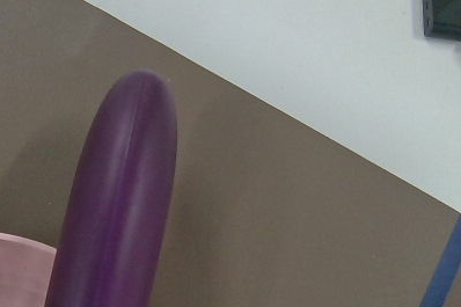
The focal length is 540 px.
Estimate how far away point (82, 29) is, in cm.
30.9
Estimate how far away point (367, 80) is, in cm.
42.9
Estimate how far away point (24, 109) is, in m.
0.292
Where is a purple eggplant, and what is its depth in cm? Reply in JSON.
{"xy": [104, 265], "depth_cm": 19.8}
